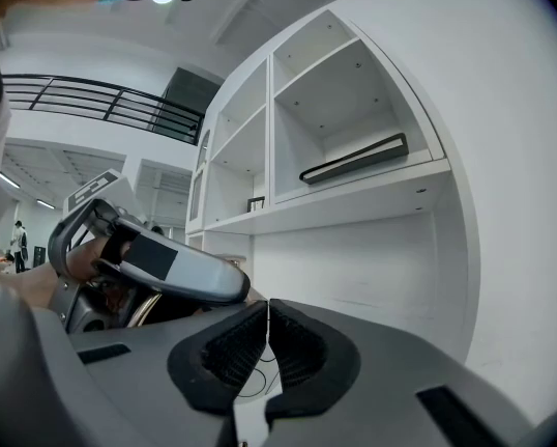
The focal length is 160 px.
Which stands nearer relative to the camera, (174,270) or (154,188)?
(174,270)

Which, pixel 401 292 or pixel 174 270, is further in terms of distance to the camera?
pixel 401 292

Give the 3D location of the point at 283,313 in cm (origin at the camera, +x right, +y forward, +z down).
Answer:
(0.3, 8.7, 5.4)

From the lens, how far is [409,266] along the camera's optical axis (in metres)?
0.305

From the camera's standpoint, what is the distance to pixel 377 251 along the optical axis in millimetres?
367

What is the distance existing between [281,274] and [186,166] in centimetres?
236.5

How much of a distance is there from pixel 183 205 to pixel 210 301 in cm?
436.5

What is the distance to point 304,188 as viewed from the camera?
256 mm

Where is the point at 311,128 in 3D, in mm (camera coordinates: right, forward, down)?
(110, 465, -314)

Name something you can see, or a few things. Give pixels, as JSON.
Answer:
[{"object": "thin dark cord", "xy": [265, 379]}]

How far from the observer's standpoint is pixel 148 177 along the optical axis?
2.251m

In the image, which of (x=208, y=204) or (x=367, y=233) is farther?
(x=208, y=204)

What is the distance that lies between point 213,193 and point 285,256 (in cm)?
41.0

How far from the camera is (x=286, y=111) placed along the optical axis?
39.0cm

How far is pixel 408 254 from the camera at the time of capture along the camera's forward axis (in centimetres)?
31.1

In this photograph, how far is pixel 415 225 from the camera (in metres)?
0.307

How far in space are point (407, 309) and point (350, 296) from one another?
15.4 centimetres

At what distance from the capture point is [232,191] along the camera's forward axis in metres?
0.718
